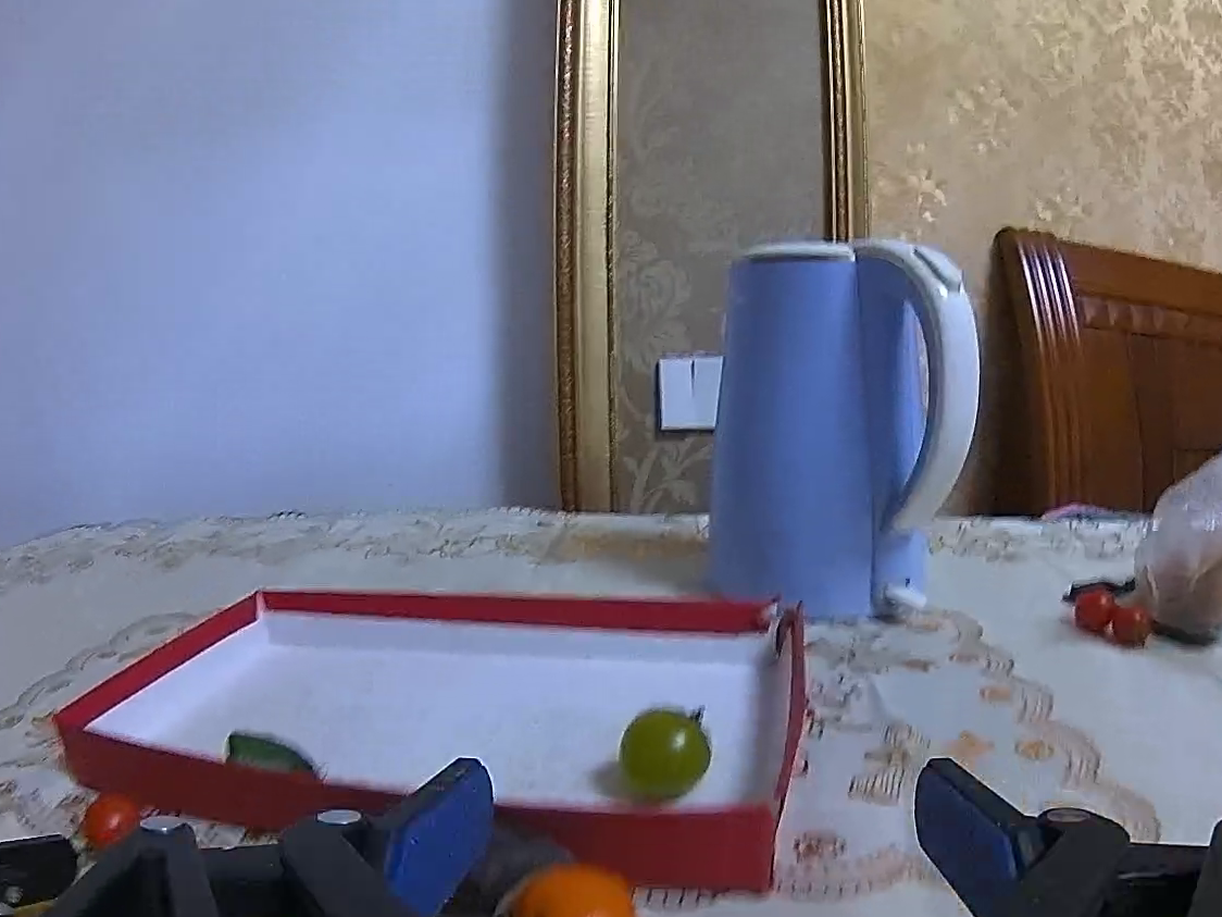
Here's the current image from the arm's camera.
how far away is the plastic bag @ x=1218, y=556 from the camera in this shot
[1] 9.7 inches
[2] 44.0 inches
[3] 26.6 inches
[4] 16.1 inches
4
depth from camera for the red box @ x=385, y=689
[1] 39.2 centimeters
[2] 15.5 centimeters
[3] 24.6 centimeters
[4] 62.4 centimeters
1
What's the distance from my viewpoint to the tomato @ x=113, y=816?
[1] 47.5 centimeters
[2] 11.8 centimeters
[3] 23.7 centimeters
3
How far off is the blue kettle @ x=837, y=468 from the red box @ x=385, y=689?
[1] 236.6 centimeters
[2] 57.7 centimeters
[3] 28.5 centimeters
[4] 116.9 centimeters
3
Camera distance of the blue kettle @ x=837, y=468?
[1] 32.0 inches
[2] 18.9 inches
2
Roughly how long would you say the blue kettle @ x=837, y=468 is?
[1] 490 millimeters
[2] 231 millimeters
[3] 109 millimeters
2
